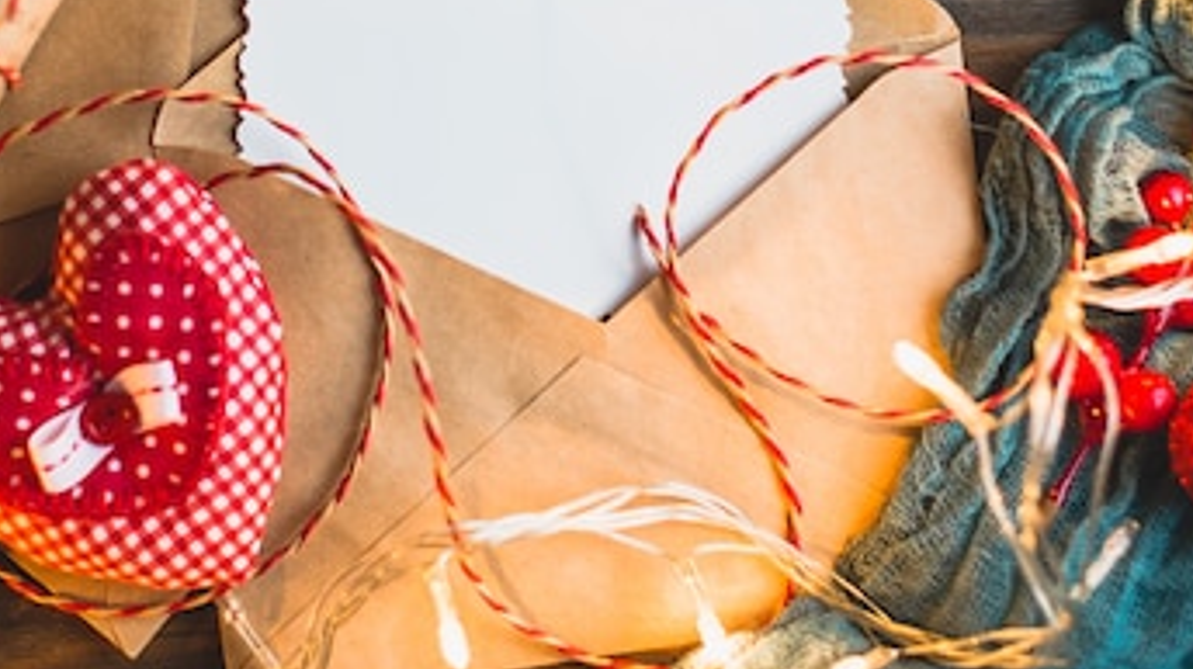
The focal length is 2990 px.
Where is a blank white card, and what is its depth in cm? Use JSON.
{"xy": [539, 43], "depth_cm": 56.0}
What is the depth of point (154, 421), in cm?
52.3
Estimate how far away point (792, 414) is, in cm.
56.2
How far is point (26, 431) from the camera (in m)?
0.525
